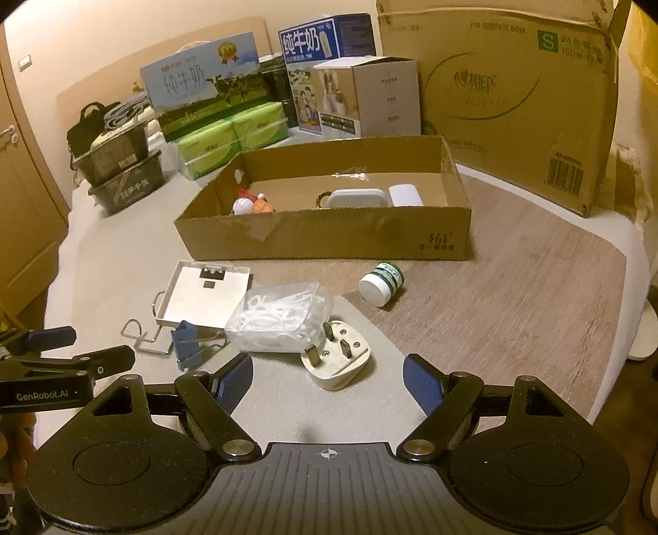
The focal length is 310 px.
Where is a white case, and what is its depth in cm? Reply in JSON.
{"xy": [357, 198], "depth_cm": 29.9}
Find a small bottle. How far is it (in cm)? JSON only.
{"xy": [381, 284], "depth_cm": 26.2}
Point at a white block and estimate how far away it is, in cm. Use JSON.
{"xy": [405, 194], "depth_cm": 38.9}
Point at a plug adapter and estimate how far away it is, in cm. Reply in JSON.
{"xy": [337, 359], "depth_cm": 22.6}
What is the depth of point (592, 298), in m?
0.23
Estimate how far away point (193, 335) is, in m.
0.25
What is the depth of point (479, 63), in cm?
31.4
